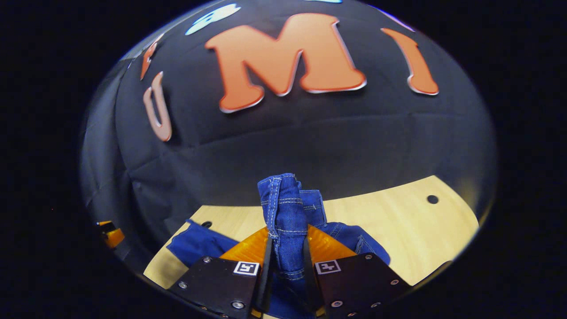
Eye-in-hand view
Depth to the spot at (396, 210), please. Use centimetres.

about 21.6 cm

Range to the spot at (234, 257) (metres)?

about 0.070 m

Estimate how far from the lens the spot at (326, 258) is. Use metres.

about 0.067 m

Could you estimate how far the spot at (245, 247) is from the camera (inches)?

about 3.4 in

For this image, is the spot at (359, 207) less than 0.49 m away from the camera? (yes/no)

yes

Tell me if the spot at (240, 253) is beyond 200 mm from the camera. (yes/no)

no

